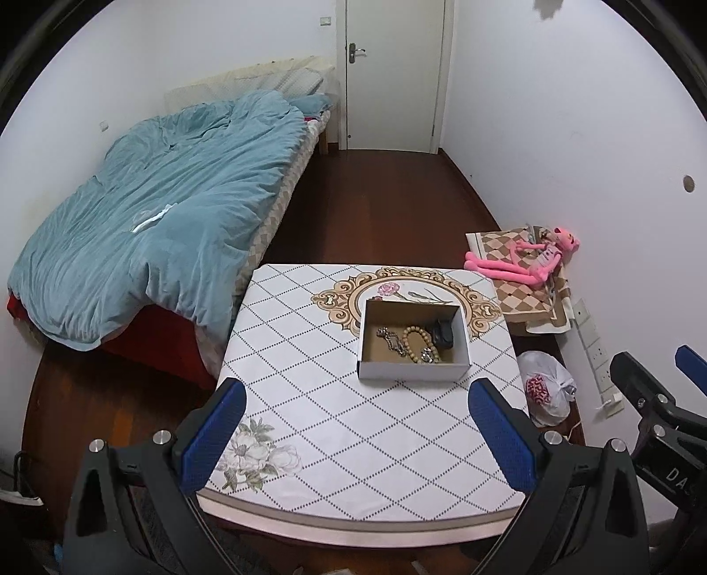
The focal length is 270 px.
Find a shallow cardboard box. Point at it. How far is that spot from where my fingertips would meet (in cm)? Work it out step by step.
Where the fingertips would meet: pixel (354, 371), depth ≈ 13.1 cm
Shallow cardboard box: pixel (376, 310), depth ≈ 48.8 cm
Forward = object depth − fingertip depth = 48.8 − 13.1 = 35.7 cm
Right of the fingertips ≈ 3.8 cm
Down from the fingertips ≈ -1.8 cm
Total distance = √(forward² + right² + down²) = √(35.7² + 3.8² + (-1.8)²) = 35.9 cm
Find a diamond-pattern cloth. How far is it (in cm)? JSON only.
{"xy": [381, 450], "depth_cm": 37.3}
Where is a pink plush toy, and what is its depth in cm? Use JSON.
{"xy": [560, 242], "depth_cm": 77.0}
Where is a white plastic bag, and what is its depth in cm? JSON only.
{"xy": [548, 384], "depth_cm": 68.1}
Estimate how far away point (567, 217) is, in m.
0.79
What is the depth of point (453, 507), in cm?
30.4
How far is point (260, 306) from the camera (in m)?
0.54
